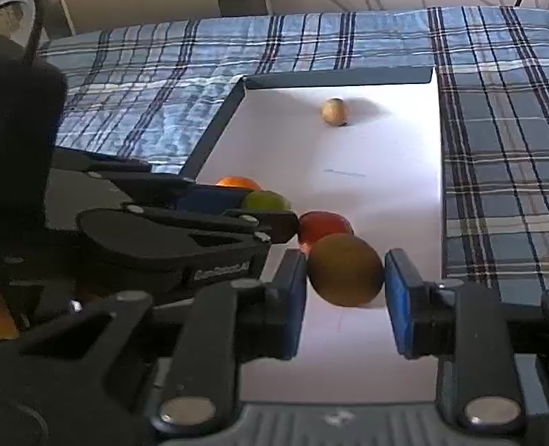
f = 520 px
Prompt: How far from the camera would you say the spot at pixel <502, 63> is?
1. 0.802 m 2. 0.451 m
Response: 2. 0.451 m

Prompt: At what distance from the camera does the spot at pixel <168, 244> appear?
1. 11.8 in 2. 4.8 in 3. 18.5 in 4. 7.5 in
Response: 4. 7.5 in

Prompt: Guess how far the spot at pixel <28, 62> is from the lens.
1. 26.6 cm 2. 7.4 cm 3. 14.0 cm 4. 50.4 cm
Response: 3. 14.0 cm

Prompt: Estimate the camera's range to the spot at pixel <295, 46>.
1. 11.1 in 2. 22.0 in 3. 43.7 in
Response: 2. 22.0 in

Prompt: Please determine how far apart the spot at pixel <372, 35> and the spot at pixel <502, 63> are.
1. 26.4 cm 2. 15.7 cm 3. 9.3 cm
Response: 2. 15.7 cm

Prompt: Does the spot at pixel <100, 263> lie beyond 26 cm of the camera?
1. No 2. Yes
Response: 1. No

